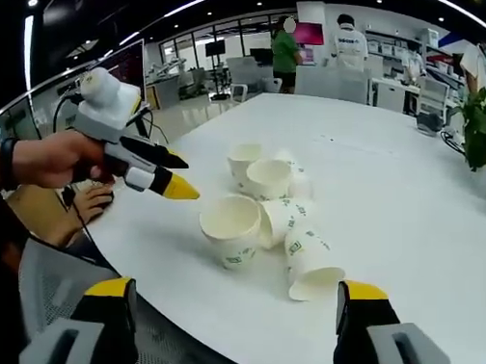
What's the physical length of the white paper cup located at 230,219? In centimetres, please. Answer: I'd put the white paper cup located at 230,219 at 9.6 cm.
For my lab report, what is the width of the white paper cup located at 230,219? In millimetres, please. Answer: Approximately 62 mm.
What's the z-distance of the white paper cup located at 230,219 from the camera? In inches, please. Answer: Close to 10.2 in.
